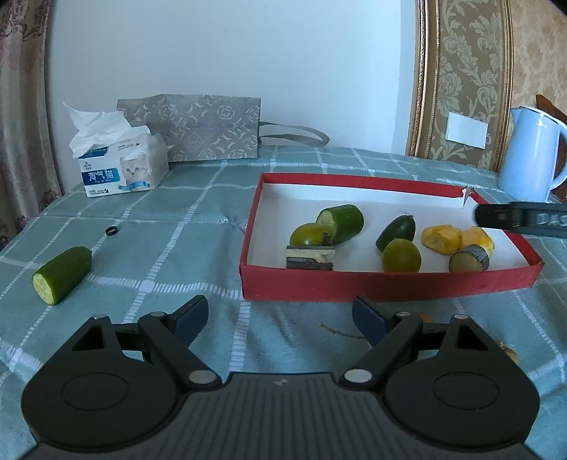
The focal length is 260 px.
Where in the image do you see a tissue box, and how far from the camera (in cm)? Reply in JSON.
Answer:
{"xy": [122, 166], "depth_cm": 33.5}

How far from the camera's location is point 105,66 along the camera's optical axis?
597mm

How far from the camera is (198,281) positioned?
20.7 cm

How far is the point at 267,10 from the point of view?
55.2 cm

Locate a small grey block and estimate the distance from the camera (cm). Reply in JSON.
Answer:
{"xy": [310, 257], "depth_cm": 18.6}

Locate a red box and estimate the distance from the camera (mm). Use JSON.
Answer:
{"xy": [390, 287], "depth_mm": 182}

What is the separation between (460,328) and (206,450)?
0.090 meters

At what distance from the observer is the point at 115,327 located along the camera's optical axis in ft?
0.281

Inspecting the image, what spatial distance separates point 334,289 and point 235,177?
28.3 cm

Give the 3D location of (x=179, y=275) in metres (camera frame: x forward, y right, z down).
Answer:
(0.214, -0.087, 0.034)

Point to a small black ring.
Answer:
(112, 231)

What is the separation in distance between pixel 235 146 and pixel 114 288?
349 mm

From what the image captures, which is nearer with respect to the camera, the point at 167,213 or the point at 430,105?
the point at 167,213

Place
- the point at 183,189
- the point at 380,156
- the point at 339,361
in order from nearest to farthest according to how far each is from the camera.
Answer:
1. the point at 339,361
2. the point at 183,189
3. the point at 380,156

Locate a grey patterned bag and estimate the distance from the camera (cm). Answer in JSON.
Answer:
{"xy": [202, 127], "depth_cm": 45.2}

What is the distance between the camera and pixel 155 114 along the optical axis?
1.372 ft

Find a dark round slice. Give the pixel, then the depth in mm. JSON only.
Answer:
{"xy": [469, 259], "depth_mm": 192}

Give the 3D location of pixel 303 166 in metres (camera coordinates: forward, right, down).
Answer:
(0.459, 0.039, -0.122)

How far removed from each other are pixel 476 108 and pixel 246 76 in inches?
28.37

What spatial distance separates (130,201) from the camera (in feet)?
1.101

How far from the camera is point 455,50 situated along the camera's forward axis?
1.656 feet

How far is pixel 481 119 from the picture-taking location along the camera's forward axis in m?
0.608
